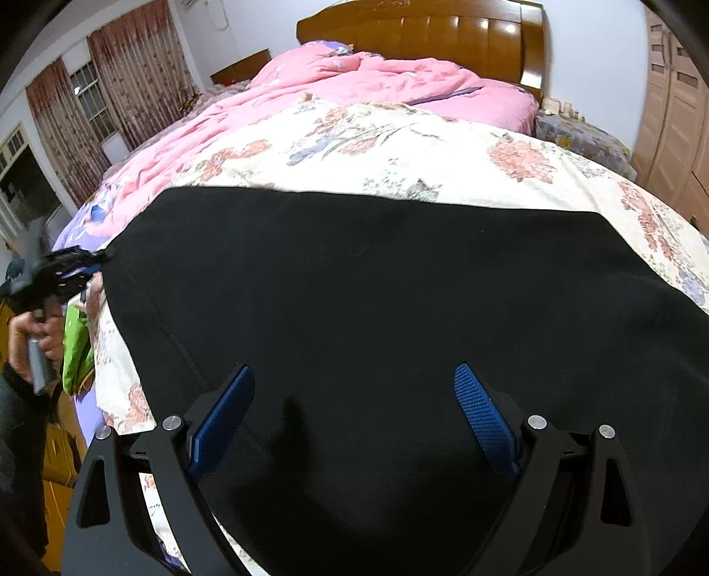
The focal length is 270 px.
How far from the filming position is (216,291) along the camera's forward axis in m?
0.20

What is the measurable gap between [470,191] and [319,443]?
0.784 feet

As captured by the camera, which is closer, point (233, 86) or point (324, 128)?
point (324, 128)

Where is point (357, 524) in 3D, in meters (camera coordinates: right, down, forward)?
(0.001, 0.105, 0.092)

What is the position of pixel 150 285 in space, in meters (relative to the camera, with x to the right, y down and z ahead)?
(-0.214, -0.009, 0.226)

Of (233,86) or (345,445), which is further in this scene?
(233,86)

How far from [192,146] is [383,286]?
2.936 ft

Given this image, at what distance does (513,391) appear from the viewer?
111 mm

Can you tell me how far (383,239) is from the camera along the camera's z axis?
189 mm

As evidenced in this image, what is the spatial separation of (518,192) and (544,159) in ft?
0.35

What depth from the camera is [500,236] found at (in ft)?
0.54

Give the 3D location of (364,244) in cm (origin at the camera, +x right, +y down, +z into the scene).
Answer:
(0.6, -3.5, 19.0)

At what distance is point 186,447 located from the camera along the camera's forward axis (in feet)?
0.19

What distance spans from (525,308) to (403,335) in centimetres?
7.3

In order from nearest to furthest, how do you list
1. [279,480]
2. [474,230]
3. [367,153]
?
[279,480] → [474,230] → [367,153]

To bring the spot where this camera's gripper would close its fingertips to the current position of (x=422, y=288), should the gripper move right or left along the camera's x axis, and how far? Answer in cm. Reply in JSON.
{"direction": "right", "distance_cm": 3.8}

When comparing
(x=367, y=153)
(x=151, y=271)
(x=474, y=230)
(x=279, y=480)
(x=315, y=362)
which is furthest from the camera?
(x=367, y=153)

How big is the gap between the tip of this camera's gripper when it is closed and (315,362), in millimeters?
30

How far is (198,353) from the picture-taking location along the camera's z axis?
168 mm

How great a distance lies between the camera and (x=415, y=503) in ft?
0.31

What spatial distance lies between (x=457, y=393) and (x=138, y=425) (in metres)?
0.23

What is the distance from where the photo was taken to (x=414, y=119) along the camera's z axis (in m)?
0.36

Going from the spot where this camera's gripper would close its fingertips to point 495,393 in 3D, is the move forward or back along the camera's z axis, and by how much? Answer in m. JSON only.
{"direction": "back", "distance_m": 0.046}

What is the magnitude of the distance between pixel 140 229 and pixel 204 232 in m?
0.16

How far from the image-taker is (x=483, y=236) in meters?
0.17

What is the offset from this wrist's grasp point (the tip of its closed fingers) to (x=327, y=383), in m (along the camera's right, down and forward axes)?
(-0.016, 0.011, 0.009)

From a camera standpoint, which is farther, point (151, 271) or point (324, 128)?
point (324, 128)
